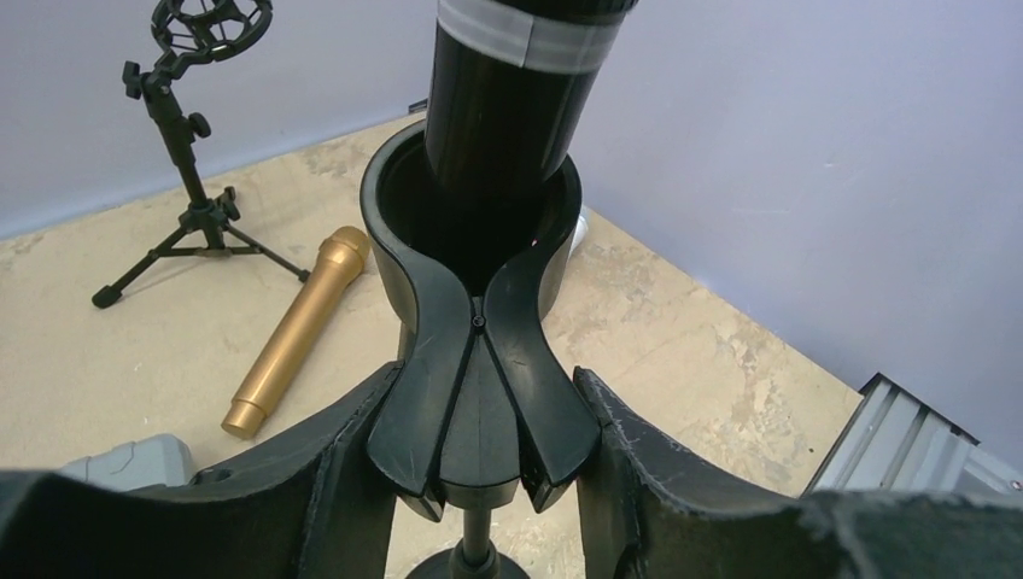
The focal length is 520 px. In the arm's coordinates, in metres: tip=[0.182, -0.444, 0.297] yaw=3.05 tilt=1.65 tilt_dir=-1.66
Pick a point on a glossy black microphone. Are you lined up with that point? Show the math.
Glossy black microphone: pixel (520, 51)
Going straight down, the gripper lands at: (491, 379)
Gap right in the picture ≈ -0.002 m
Gap up in the picture ≈ 0.005 m
Picture right, in the arm's axes = (cos(yaw), sin(yaw)) = (cos(3.05), sin(3.05)) = (-0.996, 0.091)
Picture up, in the arm's axes = (-sin(yaw), cos(yaw)) = (-0.091, -0.996)
Move = gap right * picture right + gap up * picture up = -0.002 * (-0.996, 0.091) + 0.005 * (-0.091, -0.996) = (0.002, -0.005) m
Target = tip + move = (0.182, -0.444) + (0.002, -0.005) = (0.184, -0.449) m
Length of the move = sqrt(0.002^2 + (-0.005)^2) = 0.005 m
Lined up (within 0.02 m)? 0.005 < 0.02, so yes
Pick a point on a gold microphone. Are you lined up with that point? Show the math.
Gold microphone: pixel (343, 256)
Going straight down, the gripper lands at: (491, 379)
Gap right in the picture ≈ -0.139 m
Gap up in the picture ≈ 0.309 m
Picture right, in the arm's axes = (cos(yaw), sin(yaw)) = (cos(3.05), sin(3.05)) = (-0.996, 0.091)
Picture up, in the arm's axes = (-sin(yaw), cos(yaw)) = (-0.091, -0.996)
Move = gap right * picture right + gap up * picture up = -0.139 * (-0.996, 0.091) + 0.309 * (-0.091, -0.996) = (0.110, -0.320) m
Target = tip + move = (0.182, -0.444) + (0.110, -0.320) = (0.292, -0.764) m
Length of the move = sqrt(0.110^2 + (-0.320)^2) = 0.338 m
Lined up (within 0.02 m)? 0.338 >= 0.02, so no
